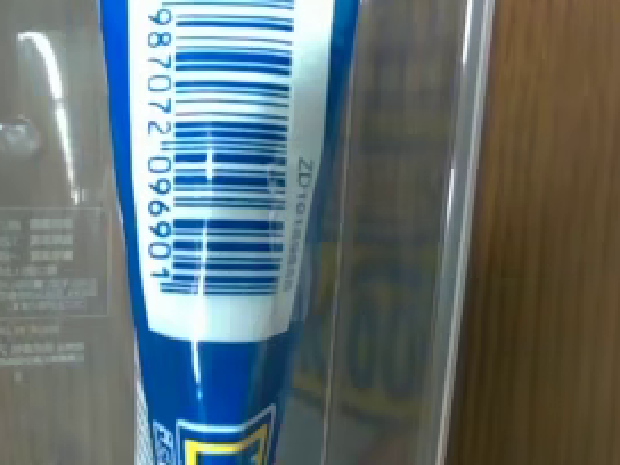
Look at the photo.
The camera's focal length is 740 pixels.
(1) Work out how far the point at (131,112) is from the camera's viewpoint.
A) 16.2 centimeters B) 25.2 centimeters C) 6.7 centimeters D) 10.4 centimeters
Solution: C
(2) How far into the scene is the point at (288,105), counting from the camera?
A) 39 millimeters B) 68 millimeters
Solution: B
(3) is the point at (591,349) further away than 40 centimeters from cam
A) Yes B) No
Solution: B
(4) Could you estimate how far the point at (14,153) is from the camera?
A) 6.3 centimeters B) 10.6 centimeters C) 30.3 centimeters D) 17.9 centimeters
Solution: D
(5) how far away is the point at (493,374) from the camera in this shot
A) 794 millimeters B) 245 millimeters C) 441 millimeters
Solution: B
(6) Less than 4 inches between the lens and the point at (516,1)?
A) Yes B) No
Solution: B
